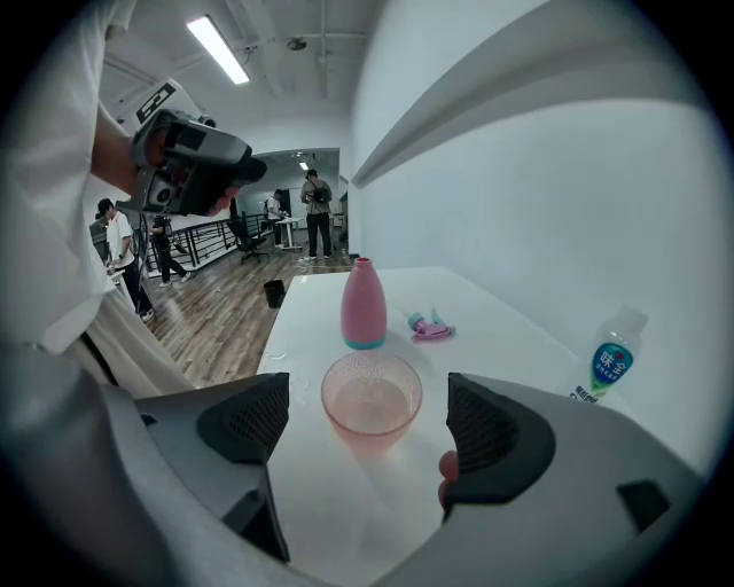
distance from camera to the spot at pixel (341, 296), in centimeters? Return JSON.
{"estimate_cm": 47.2}

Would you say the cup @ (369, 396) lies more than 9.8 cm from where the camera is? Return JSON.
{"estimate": true}

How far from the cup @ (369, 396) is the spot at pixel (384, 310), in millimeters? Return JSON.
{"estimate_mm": 148}

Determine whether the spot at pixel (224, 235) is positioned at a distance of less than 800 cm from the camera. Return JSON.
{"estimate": true}

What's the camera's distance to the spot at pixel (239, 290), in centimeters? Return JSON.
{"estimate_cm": 218.1}

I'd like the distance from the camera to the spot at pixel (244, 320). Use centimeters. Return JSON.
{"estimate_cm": 158.1}

